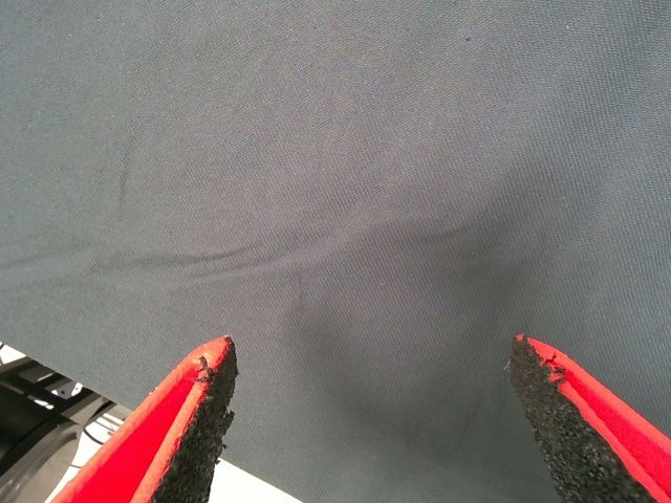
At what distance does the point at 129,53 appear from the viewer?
0.449ft

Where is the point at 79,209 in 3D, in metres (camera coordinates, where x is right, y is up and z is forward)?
(-0.100, 0.019, 0.154)

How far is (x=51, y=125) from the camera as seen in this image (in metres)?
0.147

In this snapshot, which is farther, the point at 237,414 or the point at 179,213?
the point at 237,414

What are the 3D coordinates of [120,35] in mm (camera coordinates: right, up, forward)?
(-74, 76, 136)

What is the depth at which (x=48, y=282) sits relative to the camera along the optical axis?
0.164 metres

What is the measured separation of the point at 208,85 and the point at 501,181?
0.343 ft

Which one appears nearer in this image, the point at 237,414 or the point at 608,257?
the point at 608,257

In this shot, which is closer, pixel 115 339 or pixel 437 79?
pixel 437 79

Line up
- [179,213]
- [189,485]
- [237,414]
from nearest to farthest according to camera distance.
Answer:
1. [189,485]
2. [179,213]
3. [237,414]

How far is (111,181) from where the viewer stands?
0.150 meters

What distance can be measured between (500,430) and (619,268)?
0.075m

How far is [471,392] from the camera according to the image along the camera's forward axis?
15.5 cm

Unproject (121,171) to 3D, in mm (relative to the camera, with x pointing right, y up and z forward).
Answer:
(-80, 33, 148)

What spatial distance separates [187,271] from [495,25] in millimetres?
136

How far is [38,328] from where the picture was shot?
17.1 cm

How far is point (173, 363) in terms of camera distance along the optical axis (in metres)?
0.168

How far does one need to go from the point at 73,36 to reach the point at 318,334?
0.447 ft

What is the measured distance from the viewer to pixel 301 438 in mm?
170

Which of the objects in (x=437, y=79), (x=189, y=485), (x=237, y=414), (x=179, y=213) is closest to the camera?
(x=189, y=485)

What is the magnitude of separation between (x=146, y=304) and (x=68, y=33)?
0.100m

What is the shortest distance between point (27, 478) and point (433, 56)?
0.529 meters

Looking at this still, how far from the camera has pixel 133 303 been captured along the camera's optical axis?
0.162 meters
